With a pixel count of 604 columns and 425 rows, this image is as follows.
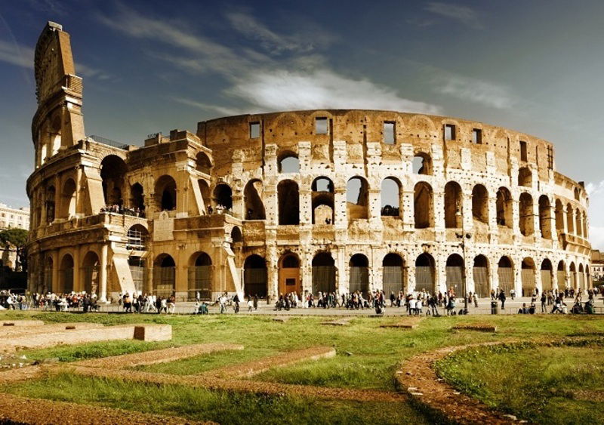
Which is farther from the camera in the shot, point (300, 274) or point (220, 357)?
point (300, 274)

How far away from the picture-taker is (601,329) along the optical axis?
14.5 m

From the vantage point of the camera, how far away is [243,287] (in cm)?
3234

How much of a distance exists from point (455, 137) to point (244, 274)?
640 inches

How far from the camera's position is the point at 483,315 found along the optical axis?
20.4m

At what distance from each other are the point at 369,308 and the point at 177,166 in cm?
1466

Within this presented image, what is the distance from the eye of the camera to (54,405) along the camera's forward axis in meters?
5.00

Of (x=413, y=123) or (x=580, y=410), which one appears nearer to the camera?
(x=580, y=410)

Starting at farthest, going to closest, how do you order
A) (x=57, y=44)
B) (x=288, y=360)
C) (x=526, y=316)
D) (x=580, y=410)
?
(x=57, y=44) > (x=526, y=316) > (x=288, y=360) > (x=580, y=410)

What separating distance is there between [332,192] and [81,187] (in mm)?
15369

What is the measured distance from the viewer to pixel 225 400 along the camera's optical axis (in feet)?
19.0

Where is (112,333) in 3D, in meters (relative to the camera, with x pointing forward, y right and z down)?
(12.75, -4.60, 2.94)

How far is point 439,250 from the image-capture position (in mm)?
32438

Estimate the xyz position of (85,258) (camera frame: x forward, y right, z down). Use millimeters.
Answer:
(30516, -12597, 2682)

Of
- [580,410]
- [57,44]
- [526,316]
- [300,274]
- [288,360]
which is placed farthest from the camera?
[57,44]

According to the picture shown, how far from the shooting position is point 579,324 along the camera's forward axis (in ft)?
52.9

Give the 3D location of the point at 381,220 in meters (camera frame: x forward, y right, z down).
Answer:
(32.03, 4.87, 0.51)

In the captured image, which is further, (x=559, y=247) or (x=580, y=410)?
(x=559, y=247)

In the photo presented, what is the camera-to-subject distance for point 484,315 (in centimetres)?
2041

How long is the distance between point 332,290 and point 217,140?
12091mm

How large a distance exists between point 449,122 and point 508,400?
98.1ft

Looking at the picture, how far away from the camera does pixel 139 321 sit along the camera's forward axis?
18.0 m

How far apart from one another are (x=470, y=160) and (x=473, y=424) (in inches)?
1238
